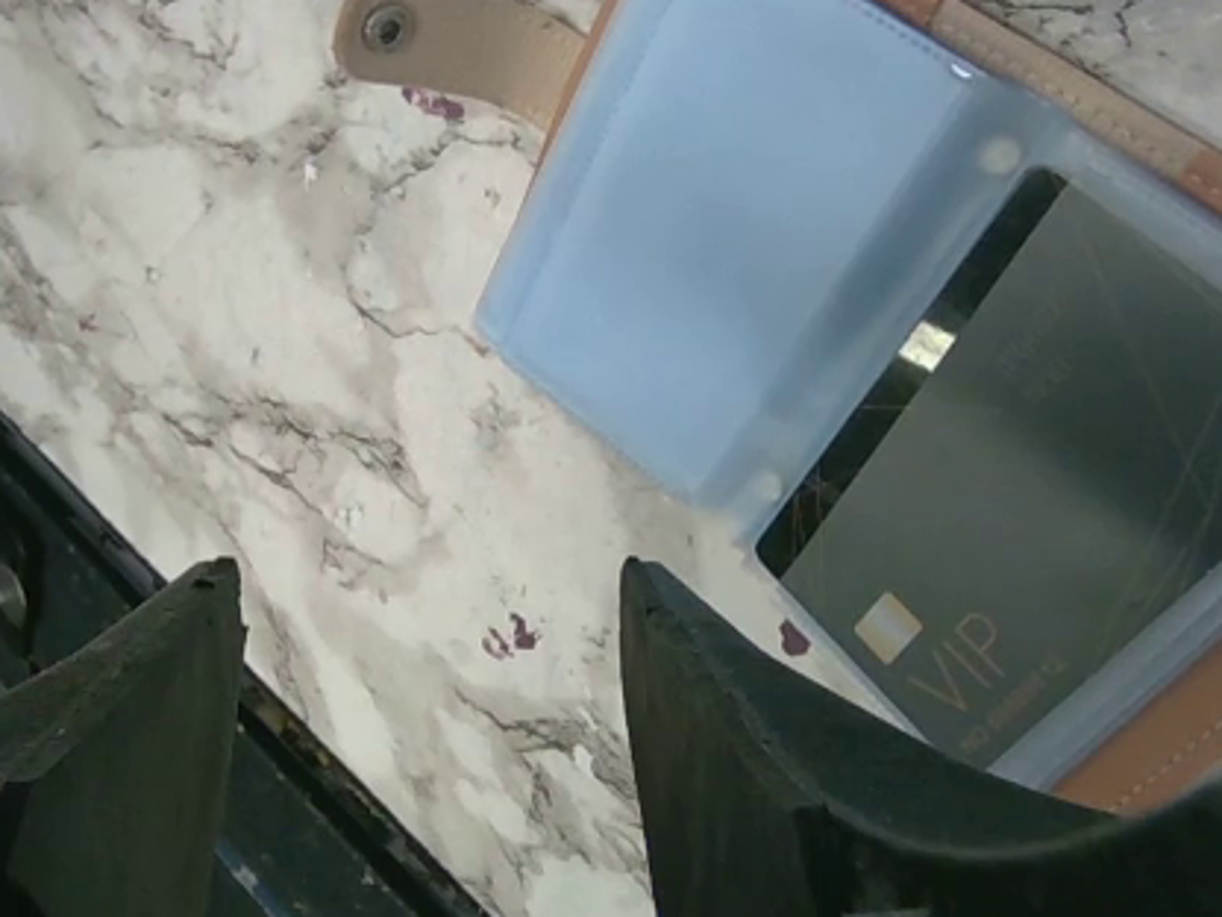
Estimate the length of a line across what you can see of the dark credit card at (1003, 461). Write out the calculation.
True size ≈ 5.3 cm
Endpoints: (884, 374), (1183, 592)
Apparent size = √((1183 - 884)² + (592 - 374)²) = 370 px
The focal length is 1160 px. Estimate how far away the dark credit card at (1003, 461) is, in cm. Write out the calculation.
Distance = focal length × true size / apparent size = 1160 × 5.3 / 370 = 16.6 cm
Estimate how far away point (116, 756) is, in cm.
9.4
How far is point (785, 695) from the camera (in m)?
0.095
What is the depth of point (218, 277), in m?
0.349
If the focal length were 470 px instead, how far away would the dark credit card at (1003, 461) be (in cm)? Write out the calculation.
Distance = focal length × true size / apparent size = 470 × 5.3 / 370 = 6.7 cm
